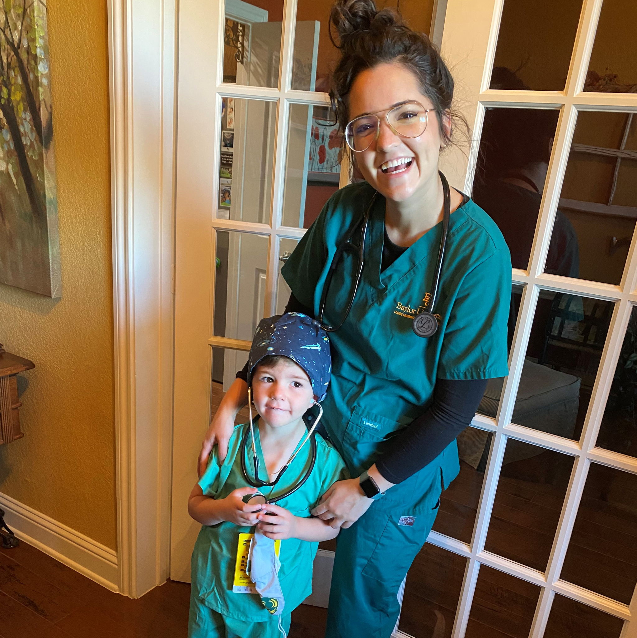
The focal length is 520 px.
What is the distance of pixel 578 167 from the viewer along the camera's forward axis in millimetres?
1138

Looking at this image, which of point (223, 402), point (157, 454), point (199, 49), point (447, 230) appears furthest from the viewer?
point (157, 454)

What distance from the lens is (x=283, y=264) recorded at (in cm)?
148

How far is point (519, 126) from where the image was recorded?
46.3 inches

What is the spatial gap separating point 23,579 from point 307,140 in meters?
1.70

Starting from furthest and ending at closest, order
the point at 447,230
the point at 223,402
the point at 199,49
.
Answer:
1. the point at 199,49
2. the point at 223,402
3. the point at 447,230

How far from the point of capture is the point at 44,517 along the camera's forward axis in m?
1.86

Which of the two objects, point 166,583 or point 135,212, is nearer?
point 135,212

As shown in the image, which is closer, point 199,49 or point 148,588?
point 199,49

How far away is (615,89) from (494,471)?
912mm

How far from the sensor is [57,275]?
1.60 metres

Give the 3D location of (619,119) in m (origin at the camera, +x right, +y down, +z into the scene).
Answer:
(0.63, -0.41, 1.08)

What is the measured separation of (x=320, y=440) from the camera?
1101 millimetres

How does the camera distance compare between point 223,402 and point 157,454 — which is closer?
point 223,402

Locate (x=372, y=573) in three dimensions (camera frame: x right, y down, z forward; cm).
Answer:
(11, 55, 111)

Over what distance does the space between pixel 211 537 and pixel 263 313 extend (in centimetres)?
68

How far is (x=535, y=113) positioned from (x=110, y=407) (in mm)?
1420

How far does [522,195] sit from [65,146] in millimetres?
1237

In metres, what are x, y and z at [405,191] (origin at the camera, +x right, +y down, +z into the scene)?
(0.15, -0.23, 0.93)

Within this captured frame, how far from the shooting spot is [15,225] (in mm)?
1632

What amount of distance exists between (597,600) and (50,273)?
5.72ft

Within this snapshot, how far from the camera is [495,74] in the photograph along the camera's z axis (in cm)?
117

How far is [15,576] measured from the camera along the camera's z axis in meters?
1.75
